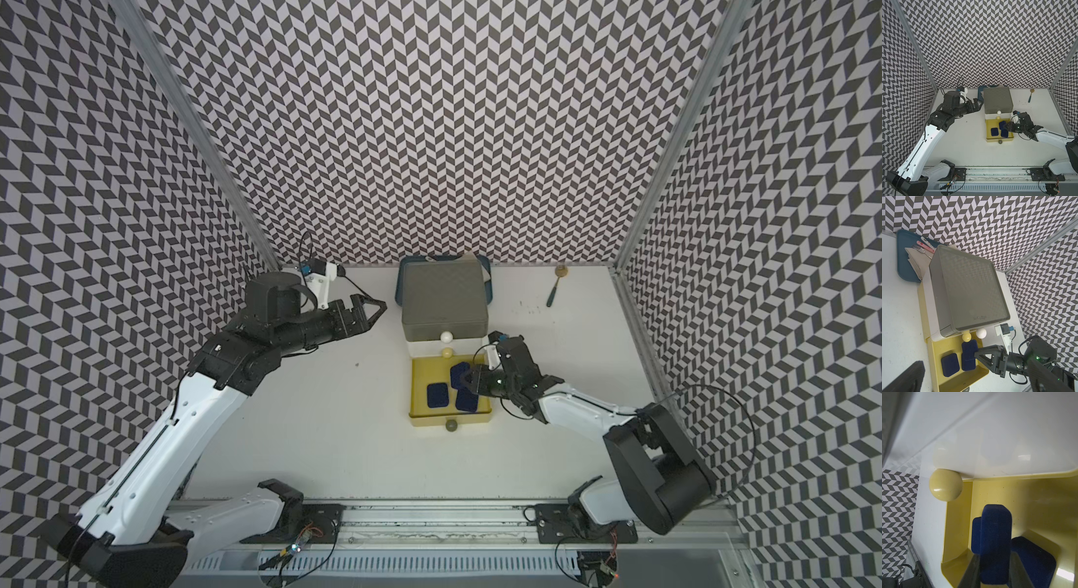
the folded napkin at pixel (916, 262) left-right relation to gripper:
Left
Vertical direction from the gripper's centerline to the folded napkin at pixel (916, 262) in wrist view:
Up
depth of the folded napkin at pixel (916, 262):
16.5 inches
